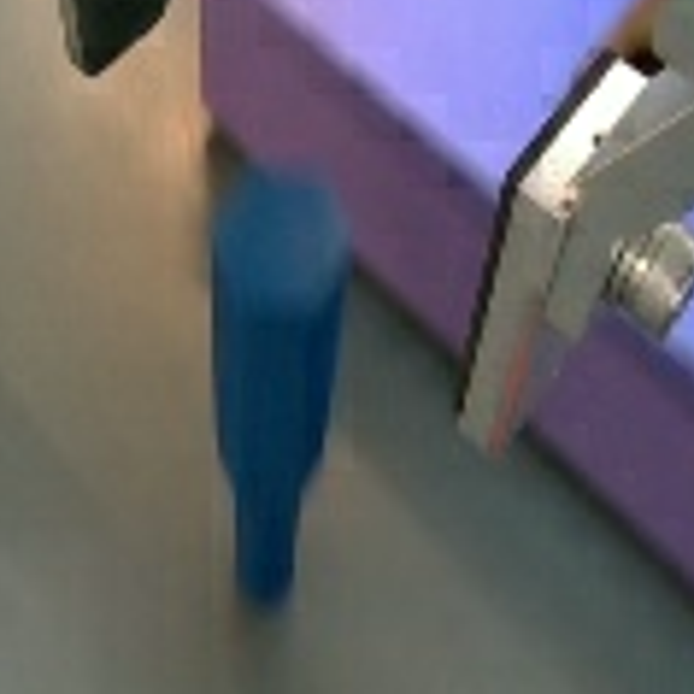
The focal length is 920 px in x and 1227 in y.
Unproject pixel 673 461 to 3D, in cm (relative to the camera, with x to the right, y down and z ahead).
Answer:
(7.4, 2.0, 21.9)

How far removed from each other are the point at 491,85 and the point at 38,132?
14.1 cm

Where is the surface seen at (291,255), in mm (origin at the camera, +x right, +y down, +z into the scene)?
(-9, -11, 144)

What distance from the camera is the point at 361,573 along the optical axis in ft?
0.755

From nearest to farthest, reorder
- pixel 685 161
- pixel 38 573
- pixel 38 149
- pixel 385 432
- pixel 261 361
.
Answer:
pixel 685 161 < pixel 261 361 < pixel 38 573 < pixel 385 432 < pixel 38 149

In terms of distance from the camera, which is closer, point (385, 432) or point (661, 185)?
point (661, 185)

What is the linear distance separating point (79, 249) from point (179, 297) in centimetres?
3.2

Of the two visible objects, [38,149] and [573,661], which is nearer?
[573,661]

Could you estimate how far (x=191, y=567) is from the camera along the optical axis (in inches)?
8.87

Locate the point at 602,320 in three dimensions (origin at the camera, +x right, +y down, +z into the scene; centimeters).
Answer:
(5.7, -0.4, 21.3)

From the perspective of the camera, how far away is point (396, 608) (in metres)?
0.227

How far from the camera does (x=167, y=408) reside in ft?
0.801

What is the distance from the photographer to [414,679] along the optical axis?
220mm

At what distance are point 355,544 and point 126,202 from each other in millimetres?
105

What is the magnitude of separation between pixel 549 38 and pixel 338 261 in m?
0.118

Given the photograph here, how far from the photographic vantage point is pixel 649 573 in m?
0.239

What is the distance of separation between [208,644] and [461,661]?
61 millimetres

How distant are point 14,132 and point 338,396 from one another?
122 millimetres

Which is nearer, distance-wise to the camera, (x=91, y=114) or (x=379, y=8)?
(x=379, y=8)

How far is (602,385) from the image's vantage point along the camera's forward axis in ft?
0.732

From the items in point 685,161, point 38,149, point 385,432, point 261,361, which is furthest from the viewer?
point 38,149

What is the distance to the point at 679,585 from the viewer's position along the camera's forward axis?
238 millimetres

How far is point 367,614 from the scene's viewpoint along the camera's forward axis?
0.741 ft
